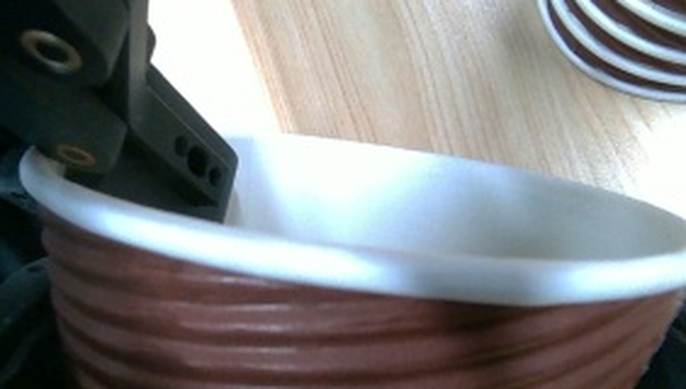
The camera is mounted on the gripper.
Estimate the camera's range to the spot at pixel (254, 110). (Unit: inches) 7.8
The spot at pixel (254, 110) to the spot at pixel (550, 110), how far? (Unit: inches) 4.0
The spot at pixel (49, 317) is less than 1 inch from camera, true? No
